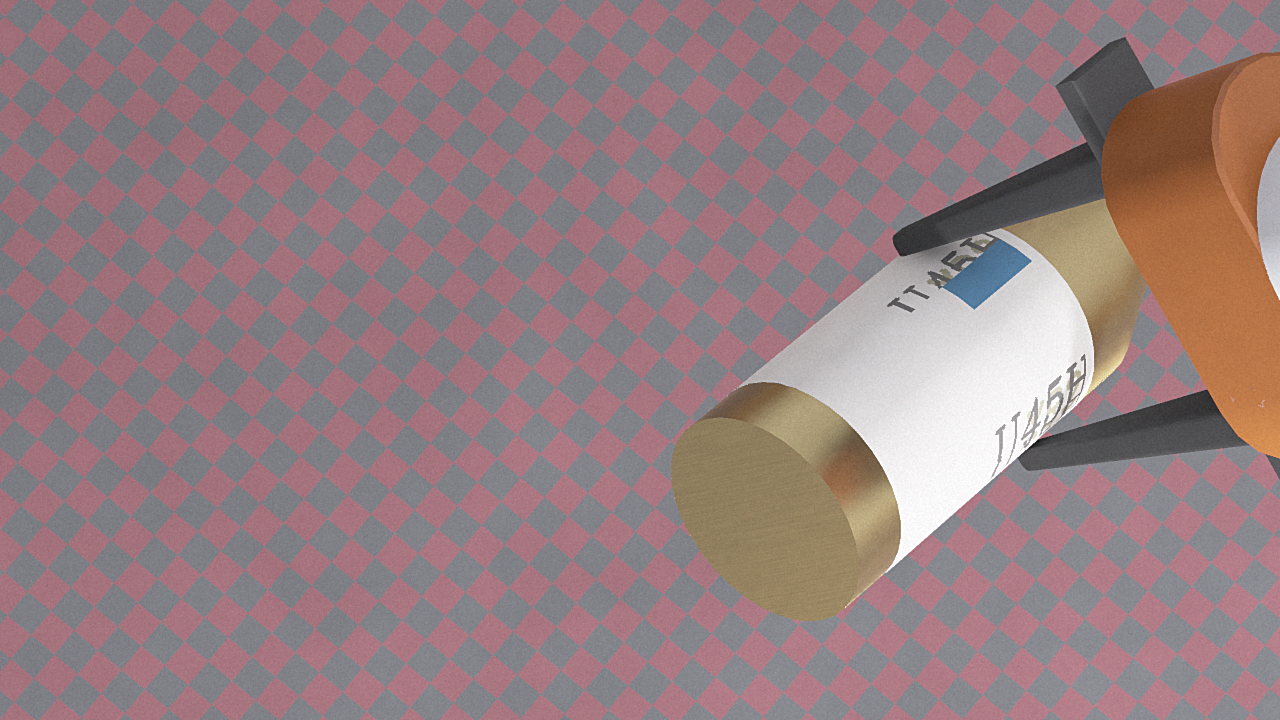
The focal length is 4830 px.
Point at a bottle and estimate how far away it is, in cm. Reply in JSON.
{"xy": [903, 407], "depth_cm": 103.6}
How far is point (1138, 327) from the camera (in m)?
1.404
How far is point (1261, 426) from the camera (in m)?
1.002
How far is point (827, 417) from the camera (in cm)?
102.8
